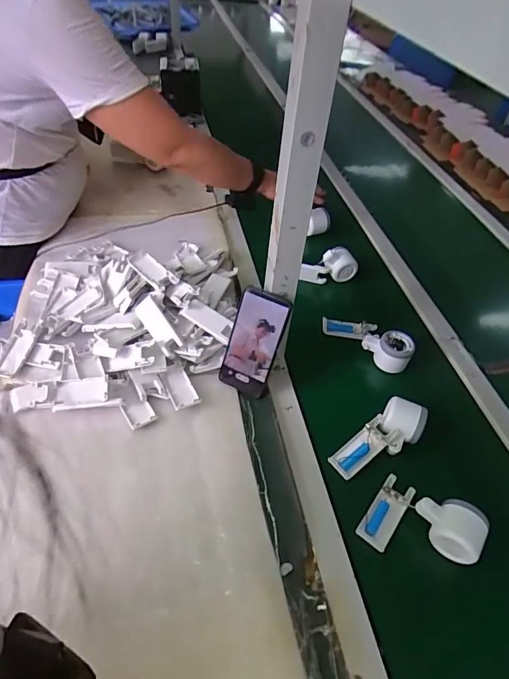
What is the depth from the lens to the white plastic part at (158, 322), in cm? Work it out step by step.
Edges: (137, 304), (173, 356)
True size parallel to the image plane: about 10.2 cm
Size in pixels = sqrt((173 - 137)^2 + (356 - 304)^2) = 63 px
Focal length: about 420 px
Depth = focal length * true size / size in pixels = 420 * 10.2 / 63 = 68.0 cm
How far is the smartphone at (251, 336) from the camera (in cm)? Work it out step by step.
Edges: (270, 293), (237, 391)
True size parallel to the image plane: about 15.8 cm
Size in pixels = sqrt((270 - 237)^2 + (391 - 293)^2) = 103 px
Depth = focal length * true size / size in pixels = 420 * 15.8 / 103 = 64.4 cm
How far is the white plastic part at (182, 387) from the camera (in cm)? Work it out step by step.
Edges: (169, 366), (189, 406)
True size parallel to the image plane: about 7.0 cm
Size in pixels = sqrt((189 - 169)^2 + (406 - 366)^2) = 45 px
Depth = focal length * true size / size in pixels = 420 * 7.0 / 45 = 65.3 cm
